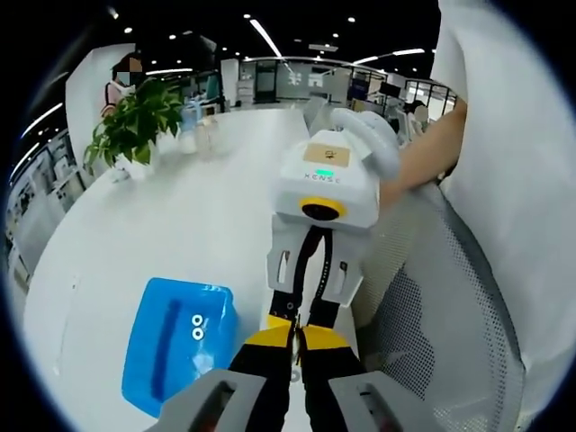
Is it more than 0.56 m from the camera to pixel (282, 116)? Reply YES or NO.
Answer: YES
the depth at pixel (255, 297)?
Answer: 0.241 m
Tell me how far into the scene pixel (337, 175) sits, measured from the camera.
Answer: 0.092 m
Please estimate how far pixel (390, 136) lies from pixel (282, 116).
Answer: 1.245 m
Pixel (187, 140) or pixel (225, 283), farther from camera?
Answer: pixel (187, 140)
